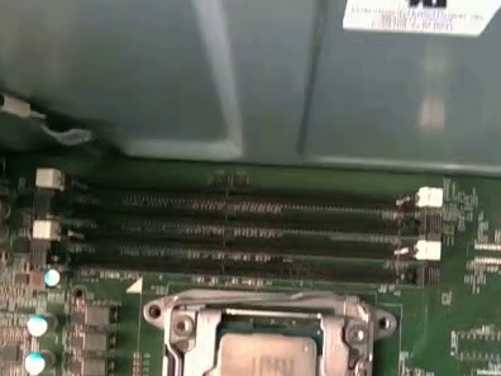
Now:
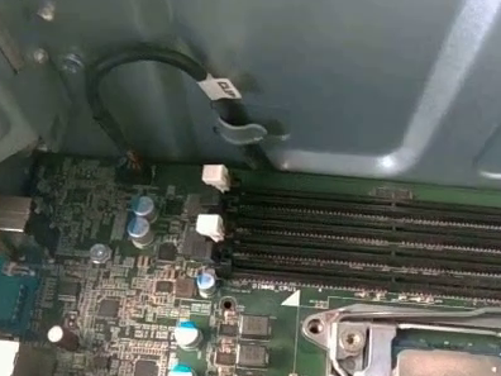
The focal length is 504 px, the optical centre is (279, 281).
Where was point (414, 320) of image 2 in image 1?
[240, 306]
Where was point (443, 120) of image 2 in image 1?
[247, 127]
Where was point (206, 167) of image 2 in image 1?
[39, 172]
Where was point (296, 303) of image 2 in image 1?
[139, 289]
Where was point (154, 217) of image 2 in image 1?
[7, 212]
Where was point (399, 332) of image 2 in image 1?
[225, 317]
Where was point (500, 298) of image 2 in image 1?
[325, 279]
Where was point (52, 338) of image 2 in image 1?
out of view
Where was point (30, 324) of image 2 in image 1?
out of view
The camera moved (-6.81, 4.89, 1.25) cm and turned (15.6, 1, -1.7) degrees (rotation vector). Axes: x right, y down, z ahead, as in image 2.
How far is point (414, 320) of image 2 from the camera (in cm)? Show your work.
In image 1: (240, 306)
Lens distortion: small
Corrected for the turn = (240, 306) rotated by (-15.6, -1, 1.7) degrees = (226, 448)
Shift in x = 226 - 414 = -188 px
Pixels from centre = 226 - 279 = -53 px
Depth = (focal length * move right - pixels from centre * move ahead) / shift = (504 * (-6.81) - (-53) * 1.25) / (-188) = (-3432.24 - (-66.25)) / (-188) = -3365.99 / (-188) = 17.9 cm
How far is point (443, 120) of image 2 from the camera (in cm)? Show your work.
In image 1: (247, 127)
Lens distortion: small
Corrected for the turn = (247, 127) rotated by (-15.6, -1, 1.7) degrees = (242, 268)
Shift in x = 242 - 443 = -201 px
Pixels from centre = 242 - 279 = -37 px
Depth = (focal length * move right - pixels from centre * move ahead) / shift = (504 * (-6.81) - (-37) * 1.25) / (-201) = (-3432.24 - (-46.25)) / (-201) = -3385.99 / (-201) = 16.8 cm
